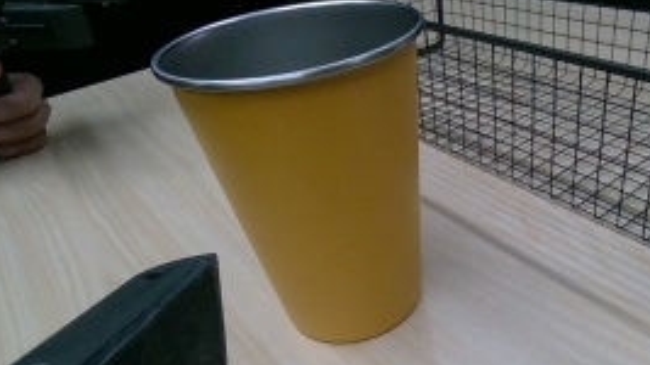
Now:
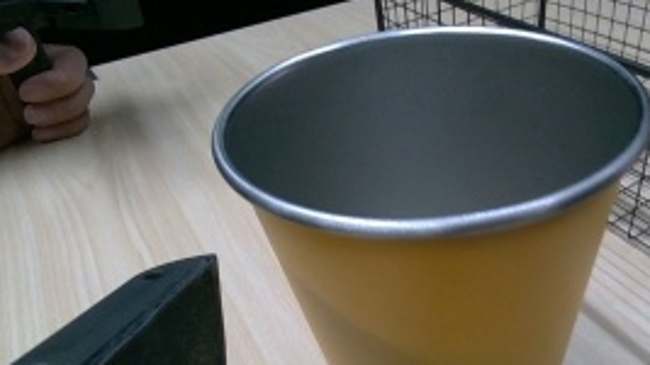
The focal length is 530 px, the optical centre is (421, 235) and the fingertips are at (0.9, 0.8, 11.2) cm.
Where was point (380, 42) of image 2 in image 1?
[269, 15]
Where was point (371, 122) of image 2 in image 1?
[269, 73]
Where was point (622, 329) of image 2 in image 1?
[486, 231]
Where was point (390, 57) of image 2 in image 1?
[278, 26]
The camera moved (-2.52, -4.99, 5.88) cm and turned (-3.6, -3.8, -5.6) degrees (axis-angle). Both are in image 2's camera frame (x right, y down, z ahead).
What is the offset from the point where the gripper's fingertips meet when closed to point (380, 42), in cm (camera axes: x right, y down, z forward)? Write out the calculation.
In image 1: (269, 15)
Lens distortion: small
Corrected for the turn = (269, 15) rotated by (3.6, 3.8, 5.6) degrees = (326, -34)
Shift in y = -34 - 42 = -76 px
Pixels from centre = -34 - 235 = -269 px
Depth = (focal length · move down - pixels from centre · move ahead) / shift = (530 · (-4.99) - (-269) · 5.88) / (-76) = (-2644.7 - (-1581.72)) / (-76) = -1062.98 / (-76) = 14.0 cm
Right of the camera = (x - centre x) · depth / focal length = (380 - 421) · 14.0 / 530 = -1.1 cm
Down from the camera = (y - centre y) · depth / focal length = (42 - 235) · 14.0 / 530 = -5.1 cm
From the fingertips = (right, down, depth) - fingertips = (-1.1, -5.1, 14.0) - (0.9, 0.8, 11.2) = (-2.0, -5.9, 2.8) cm
Between the fingers? no
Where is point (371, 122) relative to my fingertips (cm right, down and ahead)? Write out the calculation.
In image 1: (269, 73)
Lens distortion: small
Corrected for the turn = (269, 73) rotated by (3.6, 3.8, 5.6) degrees = (322, 26)
Shift in y = 26 - 122 = -96 px
Pixels from centre = 26 - 235 = -209 px
Depth = (focal length · move down - pixels from centre · move ahead) / shift = (530 · (-4.99) - (-209) · 5.88) / (-96) = (-2644.7 - (-1228.92)) / (-96) = -1415.78 / (-96) = 14.7 cm
Right of the camera = (x - centre x) · depth / focal length = (371 - 421) · 14.7 / 530 = -1.4 cm
Down from the camera = (y - centre y) · depth / focal length = (122 - 235) · 14.7 / 530 = -3.1 cm
From the fingertips = (right, down, depth) - fingertips = (-1.4, -3.1, 14.7) - (0.9, 0.8, 11.2) = (-2.3, -3.9, 3.5) cm
Between the fingers? no
